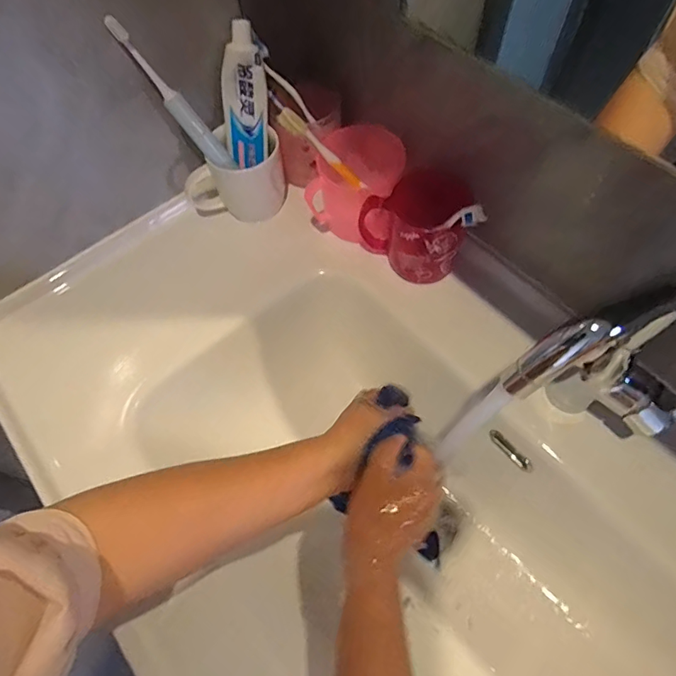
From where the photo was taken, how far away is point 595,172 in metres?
0.473

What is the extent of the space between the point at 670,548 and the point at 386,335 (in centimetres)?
37.8

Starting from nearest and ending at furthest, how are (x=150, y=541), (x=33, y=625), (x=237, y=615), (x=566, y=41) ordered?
1. (x=33, y=625)
2. (x=150, y=541)
3. (x=237, y=615)
4. (x=566, y=41)

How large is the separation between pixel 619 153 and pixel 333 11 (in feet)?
1.080

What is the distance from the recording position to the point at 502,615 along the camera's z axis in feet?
1.715

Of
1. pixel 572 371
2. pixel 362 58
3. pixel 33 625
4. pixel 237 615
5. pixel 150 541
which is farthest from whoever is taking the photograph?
pixel 362 58

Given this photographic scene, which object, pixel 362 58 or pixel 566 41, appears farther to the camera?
pixel 566 41

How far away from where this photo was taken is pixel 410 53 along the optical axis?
1.682 feet

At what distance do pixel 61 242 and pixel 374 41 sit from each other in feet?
1.373

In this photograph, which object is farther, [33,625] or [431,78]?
[431,78]

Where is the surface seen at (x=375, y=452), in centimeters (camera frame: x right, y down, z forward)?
(3.2, 9.8, 40.1)

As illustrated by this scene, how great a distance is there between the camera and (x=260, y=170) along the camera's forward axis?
0.535 metres

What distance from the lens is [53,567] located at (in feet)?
0.794

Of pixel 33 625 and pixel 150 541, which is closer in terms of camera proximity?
pixel 33 625

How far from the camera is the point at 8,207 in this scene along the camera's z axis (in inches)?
18.75

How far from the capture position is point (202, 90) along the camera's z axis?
51.6 cm

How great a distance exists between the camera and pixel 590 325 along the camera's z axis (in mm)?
278

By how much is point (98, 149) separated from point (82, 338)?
0.682 feet

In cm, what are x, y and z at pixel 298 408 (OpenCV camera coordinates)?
(-4.8, 8.6, 57.3)

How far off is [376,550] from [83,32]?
1.650ft

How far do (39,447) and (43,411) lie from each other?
41 millimetres

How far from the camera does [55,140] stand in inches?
17.97

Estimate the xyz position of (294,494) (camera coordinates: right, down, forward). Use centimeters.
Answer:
(-3.4, 12.3, 37.0)
